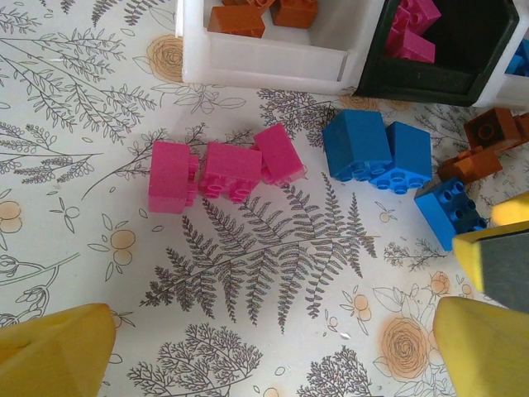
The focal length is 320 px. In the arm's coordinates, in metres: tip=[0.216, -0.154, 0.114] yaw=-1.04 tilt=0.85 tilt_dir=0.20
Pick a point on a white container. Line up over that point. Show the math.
White container: at (320, 59)
Where the gripper would land: (210, 315)
Gap right in the image ≈ 0.055 m
Gap up in the image ≈ 0.157 m
Image right, in the arm's axes = (cos(yaw), sin(yaw)) = (cos(-1.04), sin(-1.04)) = (0.506, -0.862)
Image up, in the arm's axes = (-sin(yaw), cos(yaw)) = (0.862, 0.506)
Move = gap right · image right + gap up · image up = 0.055 · (0.506, -0.862) + 0.157 · (0.862, 0.506) = (0.163, 0.032) m
Target = tip + move = (0.216, -0.154) + (0.163, 0.032) = (0.379, -0.122) m
Distance to move = √(0.163² + 0.032²) = 0.166 m
Lined up before moving (within 0.02 m)? 0.166 ≥ 0.02, so no
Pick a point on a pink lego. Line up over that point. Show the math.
Pink lego: at (173, 190)
Where the gripper would land: (210, 315)
Gap right in the image ≈ -0.027 m
Gap up in the image ≈ 0.060 m
Image right, in the arm's axes = (cos(yaw), sin(yaw)) = (cos(-1.04), sin(-1.04)) = (0.506, -0.862)
Image up, in the arm's axes = (-sin(yaw), cos(yaw)) = (0.862, 0.506)
Move = gap right · image right + gap up · image up = -0.027 · (0.506, -0.862) + 0.060 · (0.862, 0.506) = (0.038, 0.054) m
Target = tip + move = (0.216, -0.154) + (0.038, 0.054) = (0.254, -0.100) m
Distance to move = √(0.038² + 0.054²) = 0.066 m
Lined up before moving (within 0.02 m)? 0.066 ≥ 0.02, so no
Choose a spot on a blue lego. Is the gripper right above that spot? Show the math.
Blue lego: at (449, 211)
Where the gripper would land: (210, 315)
Gap right in the image ≈ 0.171 m
Gap up in the image ≈ 0.071 m
Image right, in the arm's axes = (cos(yaw), sin(yaw)) = (cos(-1.04), sin(-1.04)) = (0.506, -0.862)
Image up, in the arm's axes = (-sin(yaw), cos(yaw)) = (0.862, 0.506)
Move = gap right · image right + gap up · image up = 0.171 · (0.506, -0.862) + 0.071 · (0.862, 0.506) = (0.148, -0.111) m
Target = tip + move = (0.216, -0.154) + (0.148, -0.111) = (0.364, -0.265) m
Distance to move = √(0.148² + (-0.111)²) = 0.185 m
Lined up (within 0.02 m)? 0.185 ≥ 0.02, so no
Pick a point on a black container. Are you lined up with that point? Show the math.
Black container: at (471, 35)
Where the gripper would land: (210, 315)
Gap right in the image ≈ 0.191 m
Gap up in the image ≈ 0.213 m
Image right, in the arm's axes = (cos(yaw), sin(yaw)) = (cos(-1.04), sin(-1.04)) = (0.506, -0.862)
Image up, in the arm's axes = (-sin(yaw), cos(yaw)) = (0.862, 0.506)
Move = gap right · image right + gap up · image up = 0.191 · (0.506, -0.862) + 0.213 · (0.862, 0.506) = (0.280, -0.057) m
Target = tip + move = (0.216, -0.154) + (0.280, -0.057) = (0.496, -0.211) m
Distance to move = √(0.280² + (-0.057)²) = 0.286 m
Lined up (within 0.02 m)? 0.286 ≥ 0.02, so no
